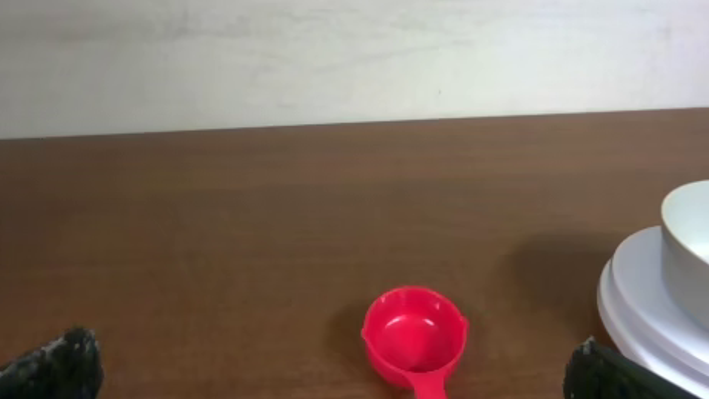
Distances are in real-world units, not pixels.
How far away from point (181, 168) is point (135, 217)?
97 millimetres

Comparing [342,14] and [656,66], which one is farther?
[656,66]

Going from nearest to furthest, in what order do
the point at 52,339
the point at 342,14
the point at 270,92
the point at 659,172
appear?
the point at 52,339, the point at 659,172, the point at 342,14, the point at 270,92

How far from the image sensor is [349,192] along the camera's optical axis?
47.4cm

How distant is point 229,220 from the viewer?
17.33 inches

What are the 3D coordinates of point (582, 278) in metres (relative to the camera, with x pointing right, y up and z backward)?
(0.163, -0.056, -0.361)

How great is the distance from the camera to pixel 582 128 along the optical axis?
0.60 metres

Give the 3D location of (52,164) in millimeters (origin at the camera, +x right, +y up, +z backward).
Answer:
(-340, 39, -549)

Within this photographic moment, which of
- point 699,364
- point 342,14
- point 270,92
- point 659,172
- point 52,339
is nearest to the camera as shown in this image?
point 699,364

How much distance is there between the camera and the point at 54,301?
0.35 metres

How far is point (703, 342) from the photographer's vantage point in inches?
10.43

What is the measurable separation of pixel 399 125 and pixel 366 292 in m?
0.31

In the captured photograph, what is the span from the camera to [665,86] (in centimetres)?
63.2

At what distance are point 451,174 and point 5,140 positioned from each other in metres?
0.56

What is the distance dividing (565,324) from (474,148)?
26.7cm

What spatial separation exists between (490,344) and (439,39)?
0.40 meters

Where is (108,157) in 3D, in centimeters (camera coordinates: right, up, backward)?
(-28.1, 4.8, -55.9)

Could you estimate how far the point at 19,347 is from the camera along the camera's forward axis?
31.8 centimetres

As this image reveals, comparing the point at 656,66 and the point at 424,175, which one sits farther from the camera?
the point at 656,66

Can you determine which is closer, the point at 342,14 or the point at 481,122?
the point at 342,14

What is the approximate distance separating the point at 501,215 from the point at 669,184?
0.571 feet

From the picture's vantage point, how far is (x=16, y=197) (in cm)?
48.9

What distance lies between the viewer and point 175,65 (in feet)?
1.94
